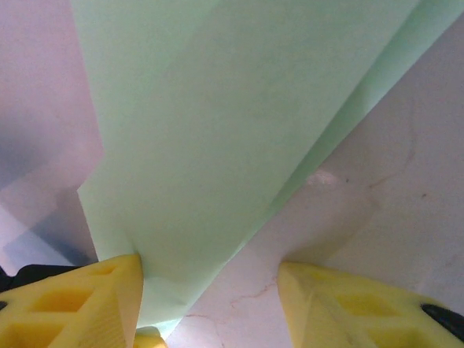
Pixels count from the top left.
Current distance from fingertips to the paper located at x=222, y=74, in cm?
Roughly 6.0 cm
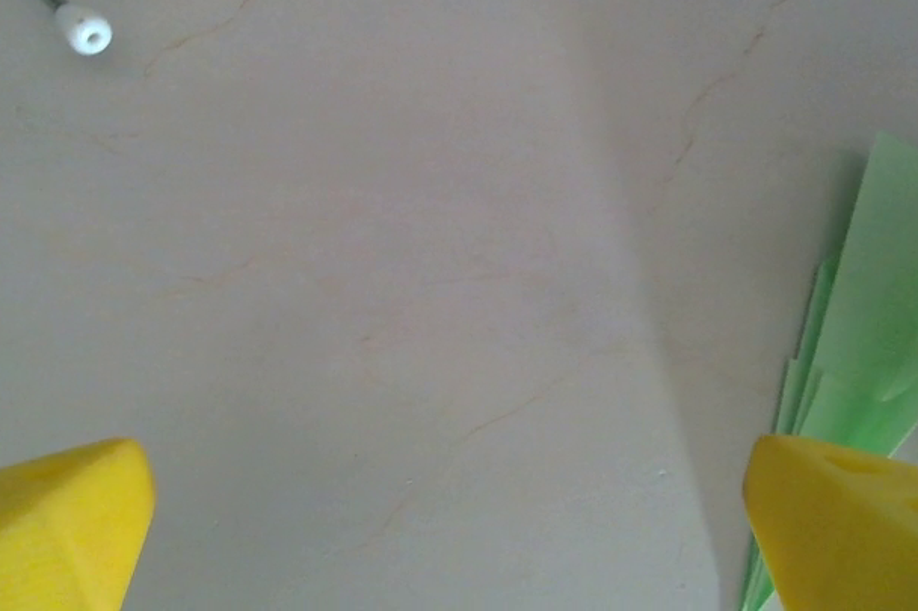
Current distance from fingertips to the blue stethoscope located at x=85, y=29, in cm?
Roughly 14.6 cm
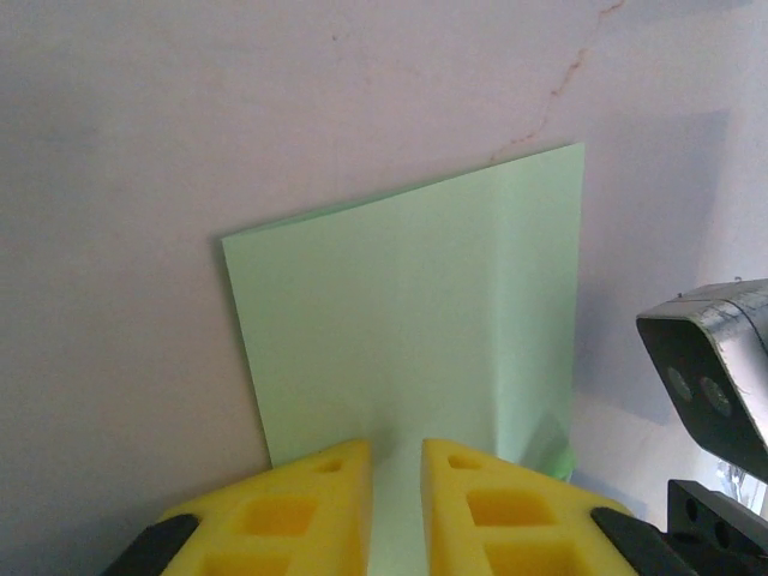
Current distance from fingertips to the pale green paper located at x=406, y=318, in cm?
Roughly 2.9 cm
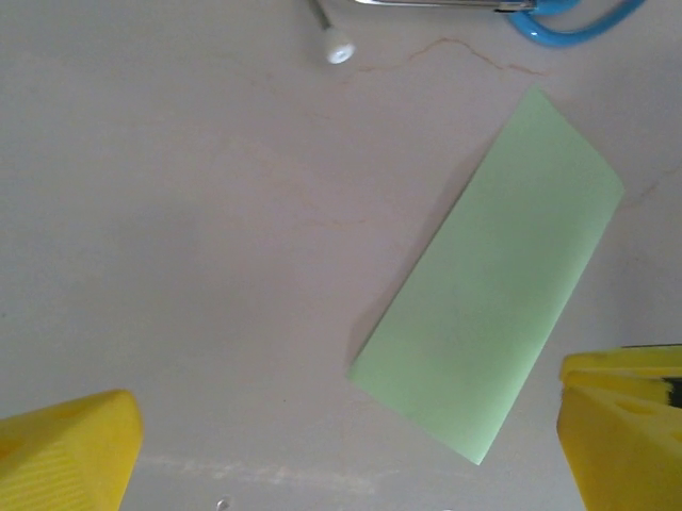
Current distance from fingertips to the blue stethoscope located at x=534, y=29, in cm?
Roughly 23.2 cm
